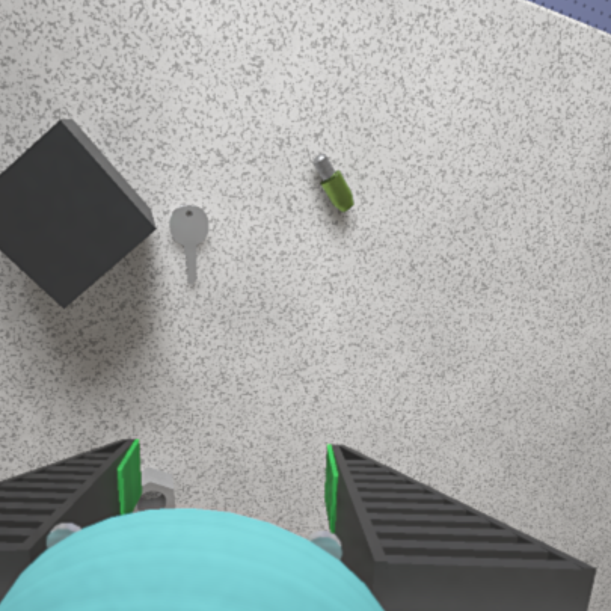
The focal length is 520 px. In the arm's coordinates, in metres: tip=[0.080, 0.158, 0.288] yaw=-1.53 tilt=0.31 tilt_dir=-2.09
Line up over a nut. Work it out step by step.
Nut: at (157, 483)
Where the gripper would land: (171, 268)
Offset right in the image ≈ -0.020 m
Offset up in the image ≈ -0.145 m
Image right, in the arm's axes = (cos(yaw), sin(yaw)) = (cos(-1.53), sin(-1.53)) = (0.041, -0.999)
Image up, in the arm's axes = (-sin(yaw), cos(yaw)) = (0.999, 0.041)
Move = offset right · image right + offset up · image up = -0.020 · (0.041, -0.999) + (-0.145) · (0.999, 0.041) = (-0.146, 0.014) m
Target = tip + move = (0.080, 0.158) + (-0.146, 0.014) = (-0.066, 0.172) m
Distance to move = √((-0.146)² + 0.014²) = 0.147 m
Lined up to begin with (within 0.02 m)? 0.147 ≥ 0.02, so no
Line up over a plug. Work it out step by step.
Plug: at (334, 183)
Where the gripper would land: (171, 268)
Offset right in the image ≈ 0.096 m
Offset up in the image ≈ 0.049 m
Image right, in the arm's axes = (cos(yaw), sin(yaw)) = (cos(-1.53), sin(-1.53)) = (0.041, -0.999)
Image up, in the arm's axes = (-sin(yaw), cos(yaw)) = (0.999, 0.041)
Move = offset right · image right + offset up · image up = 0.096 · (0.041, -0.999) + 0.049 · (0.999, 0.041) = (0.053, -0.094) m
Target = tip + move = (0.080, 0.158) + (0.053, -0.094) = (0.133, 0.064) m
Distance to move = √(0.053² + (-0.094)²) = 0.108 m
Lined up to begin with (within 0.02 m)? 0.108 ≥ 0.02, so no
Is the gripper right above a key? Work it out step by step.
Key: at (189, 234)
Where the gripper would land: (171, 268)
Offset right in the image ≈ 0.012 m
Offset up in the image ≈ 0.022 m
Image right, in the arm's axes = (cos(yaw), sin(yaw)) = (cos(-1.53), sin(-1.53)) = (0.041, -0.999)
Image up, in the arm's axes = (-sin(yaw), cos(yaw)) = (0.999, 0.041)
Move = offset right · image right + offset up · image up = 0.012 · (0.041, -0.999) + 0.022 · (0.999, 0.041) = (0.022, -0.011) m
Target = tip + move = (0.080, 0.158) + (0.022, -0.011) = (0.102, 0.147) m
Distance to move = √(0.022² + (-0.011)²) = 0.025 m
Lined up (within 0.02 m)? 0.025 ≥ 0.02, so no
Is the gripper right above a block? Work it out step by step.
Block: at (62, 213)
Where the gripper would land: (171, 268)
Offset right in the image ≈ -0.050 m
Offset up in the image ≈ 0.044 m
Image right, in the arm's axes = (cos(yaw), sin(yaw)) = (cos(-1.53), sin(-1.53)) = (0.041, -0.999)
Image up, in the arm's axes = (-sin(yaw), cos(yaw)) = (0.999, 0.041)
Move = offset right · image right + offset up · image up = -0.050 · (0.041, -0.999) + 0.044 · (0.999, 0.041) = (0.042, 0.052) m
Target = tip + move = (0.080, 0.158) + (0.042, 0.052) = (0.122, 0.210) m
Distance to move = √(0.042² + 0.052²) = 0.067 m
Lined up (within 0.02 m)? 0.067 ≥ 0.02, so no
